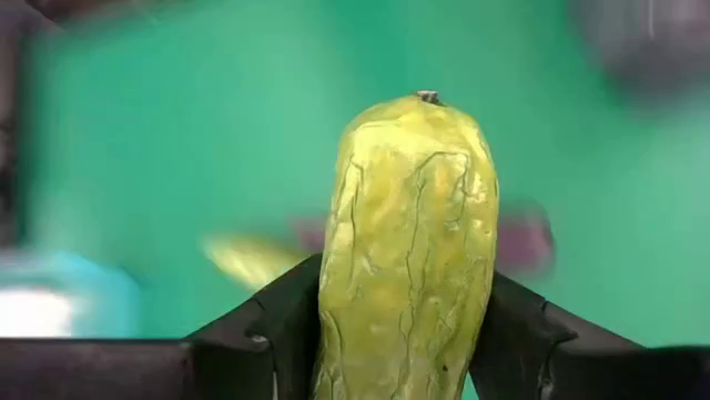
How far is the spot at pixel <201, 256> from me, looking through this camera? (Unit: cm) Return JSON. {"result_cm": 28.5}
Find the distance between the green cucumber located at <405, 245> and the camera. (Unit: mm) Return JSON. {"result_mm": 72}
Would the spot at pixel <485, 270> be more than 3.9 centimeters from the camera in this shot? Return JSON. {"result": true}
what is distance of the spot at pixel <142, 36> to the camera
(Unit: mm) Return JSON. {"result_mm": 362}
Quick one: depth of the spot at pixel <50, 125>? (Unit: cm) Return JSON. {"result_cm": 35.7}
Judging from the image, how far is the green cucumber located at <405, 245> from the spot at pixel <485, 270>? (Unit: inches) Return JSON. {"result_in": 0.7}
